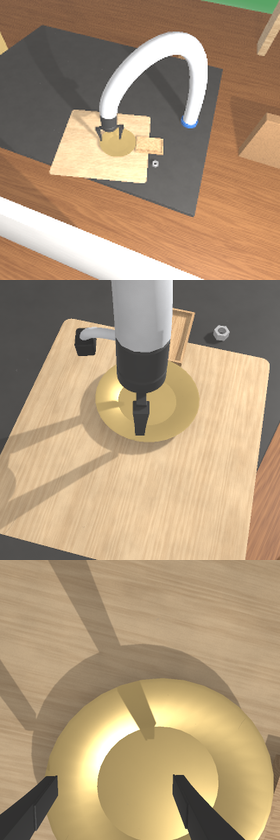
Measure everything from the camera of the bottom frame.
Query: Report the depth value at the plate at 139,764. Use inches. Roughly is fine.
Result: 7 inches
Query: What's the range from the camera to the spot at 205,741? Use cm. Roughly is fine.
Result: 17 centimetres
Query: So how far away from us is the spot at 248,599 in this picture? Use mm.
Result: 161 millimetres
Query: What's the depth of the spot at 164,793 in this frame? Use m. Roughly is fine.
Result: 0.17 metres
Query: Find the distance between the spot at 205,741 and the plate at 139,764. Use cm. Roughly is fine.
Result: 6 centimetres
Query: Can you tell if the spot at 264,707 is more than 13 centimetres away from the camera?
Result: yes
